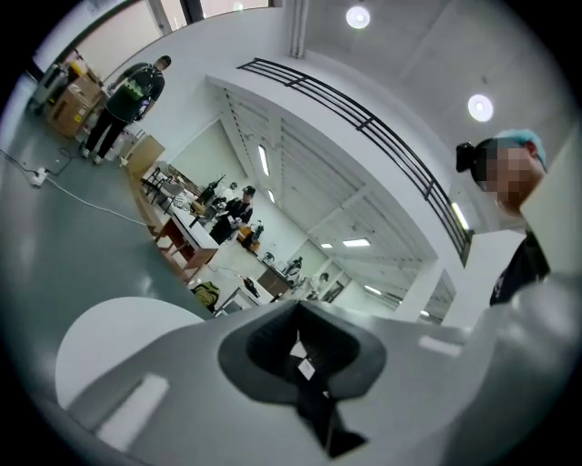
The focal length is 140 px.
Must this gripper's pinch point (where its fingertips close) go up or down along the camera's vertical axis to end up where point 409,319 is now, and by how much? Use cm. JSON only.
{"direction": "down", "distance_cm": 106.2}

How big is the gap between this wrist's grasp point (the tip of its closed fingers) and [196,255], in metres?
1.561

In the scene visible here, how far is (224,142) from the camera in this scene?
11.354 feet

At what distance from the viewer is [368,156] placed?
147.2 centimetres

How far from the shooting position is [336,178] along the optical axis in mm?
2361

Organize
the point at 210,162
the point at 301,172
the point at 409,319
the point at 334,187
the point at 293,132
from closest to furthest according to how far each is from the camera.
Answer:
the point at 409,319
the point at 293,132
the point at 334,187
the point at 301,172
the point at 210,162

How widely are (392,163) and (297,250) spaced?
4617 mm

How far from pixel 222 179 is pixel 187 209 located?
6.476 ft

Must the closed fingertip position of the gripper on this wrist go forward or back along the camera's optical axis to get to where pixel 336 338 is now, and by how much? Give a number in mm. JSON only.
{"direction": "back", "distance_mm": 45}

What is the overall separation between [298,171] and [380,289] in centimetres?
551.8

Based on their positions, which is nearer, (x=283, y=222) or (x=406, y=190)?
(x=406, y=190)

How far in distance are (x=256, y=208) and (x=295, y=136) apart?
152.58 inches

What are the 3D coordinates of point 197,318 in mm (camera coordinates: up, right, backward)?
(-296, -339, -366)

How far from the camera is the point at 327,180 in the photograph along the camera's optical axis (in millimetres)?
2606

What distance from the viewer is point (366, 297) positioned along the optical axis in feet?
18.061

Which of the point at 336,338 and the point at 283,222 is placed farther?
the point at 283,222

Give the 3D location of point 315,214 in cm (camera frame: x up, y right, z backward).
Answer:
(62.2, 65.6, -460.9)

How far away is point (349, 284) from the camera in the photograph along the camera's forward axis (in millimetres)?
5570

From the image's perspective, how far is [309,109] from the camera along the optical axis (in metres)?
1.491

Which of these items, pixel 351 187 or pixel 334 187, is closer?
pixel 351 187

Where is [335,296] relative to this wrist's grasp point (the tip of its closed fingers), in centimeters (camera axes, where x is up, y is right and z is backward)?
(-270.7, 168.4, -536.4)

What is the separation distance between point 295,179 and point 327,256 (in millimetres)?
3530

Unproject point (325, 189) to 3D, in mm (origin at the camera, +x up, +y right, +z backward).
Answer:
(956, 651, -2938)

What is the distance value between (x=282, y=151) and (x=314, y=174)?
941 mm

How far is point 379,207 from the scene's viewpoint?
209.4 cm

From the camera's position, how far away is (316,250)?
5694mm

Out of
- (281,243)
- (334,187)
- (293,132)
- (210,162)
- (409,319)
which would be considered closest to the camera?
(409,319)
